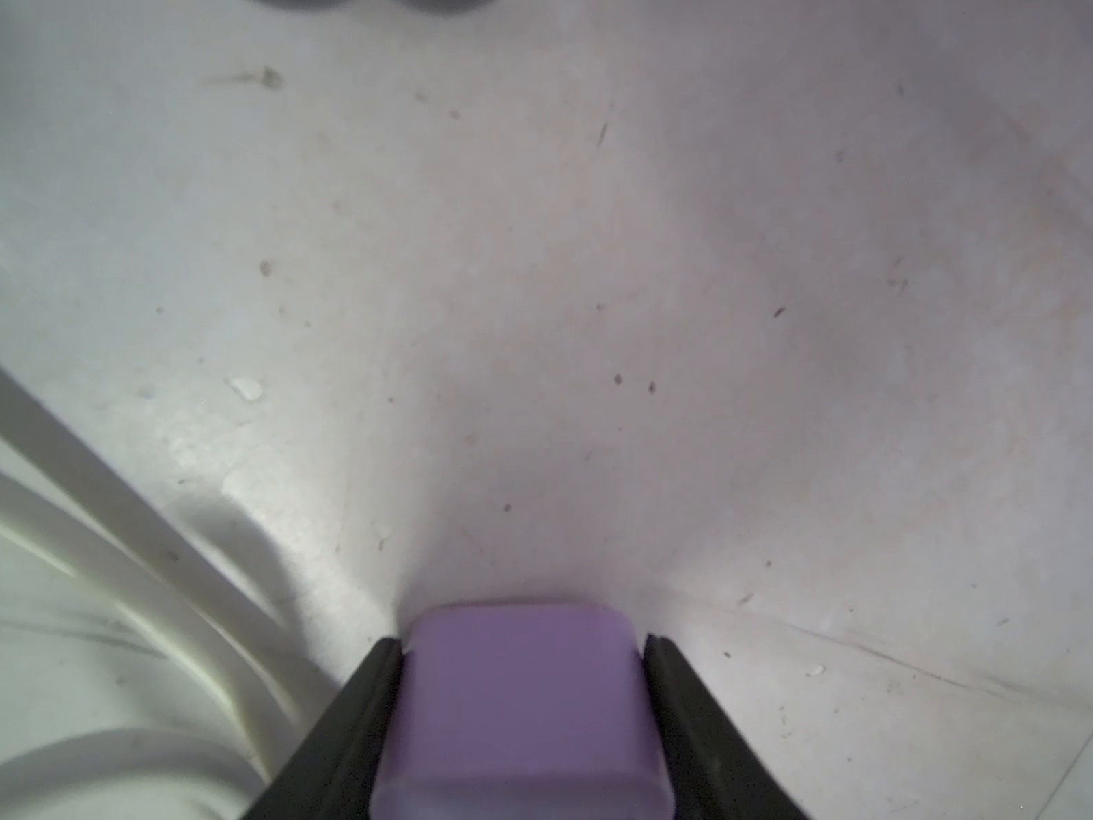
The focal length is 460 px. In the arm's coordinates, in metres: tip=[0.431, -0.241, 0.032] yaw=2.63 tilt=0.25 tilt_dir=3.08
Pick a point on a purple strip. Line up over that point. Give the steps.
Purple strip: at (521, 717)
Spot straight below the gripper: (520, 627)
Gap right in the image ≈ -0.005 m
Gap up in the image ≈ 0.009 m, ignoring height (the point only appears below the landing spot because of the viewpoint)
Image right, in the arm's axes = (cos(yaw), sin(yaw)) = (cos(2.63), sin(2.63)) = (-0.872, 0.490)
Image up, in the arm's axes = (-sin(yaw), cos(yaw)) = (-0.490, -0.872)
Move = gap right × image right + gap up × image up = -0.005 × (-0.872, 0.490) + 0.009 × (-0.490, -0.872) = (0.000, -0.010) m
Target = tip + move = (0.431, -0.241) + (0.000, -0.010) = (0.431, -0.251) m
Distance to move = √(0.000² + (-0.010)²) = 0.010 m
Lined up to begin with (within 0.02 m)? 0.010 < 0.02, so yes
